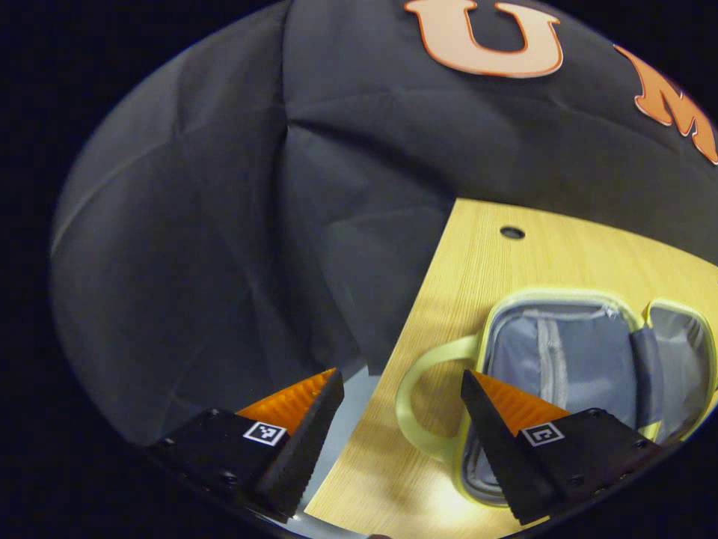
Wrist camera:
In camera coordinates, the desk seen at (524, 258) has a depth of 0.36m.
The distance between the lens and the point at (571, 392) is 0.14m.
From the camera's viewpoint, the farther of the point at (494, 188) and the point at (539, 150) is the point at (494, 188).
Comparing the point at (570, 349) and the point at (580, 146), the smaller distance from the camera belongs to the point at (570, 349).
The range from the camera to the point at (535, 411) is 0.07m.
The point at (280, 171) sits 0.51m from the camera.
